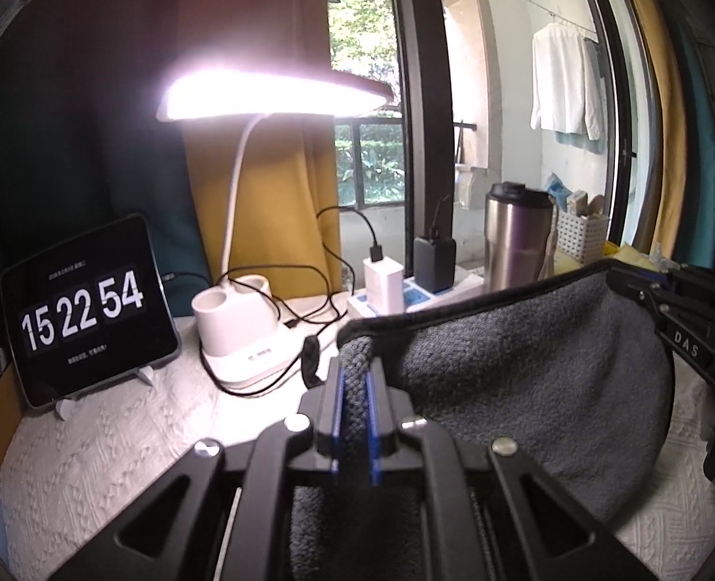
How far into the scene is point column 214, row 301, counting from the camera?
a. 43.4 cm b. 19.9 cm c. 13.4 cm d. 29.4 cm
d
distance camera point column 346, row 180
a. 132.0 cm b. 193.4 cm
b
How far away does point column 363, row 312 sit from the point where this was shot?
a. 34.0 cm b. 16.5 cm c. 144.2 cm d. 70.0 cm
a
